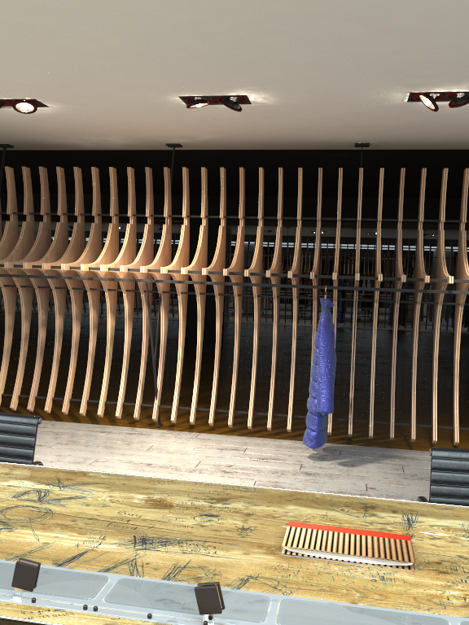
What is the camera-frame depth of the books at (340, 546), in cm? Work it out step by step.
Edge pixels: (283, 539), (414, 554)
Physical span parallel to the image plane ≈ 38.5 cm
Span in the image = √((414 − 283)² + (554 − 539)²) = 132 px
Focal length ≈ 720 px
Distance = focal length × physical span / span in the image = 720 × 38.5 / 132 = 210.0 cm
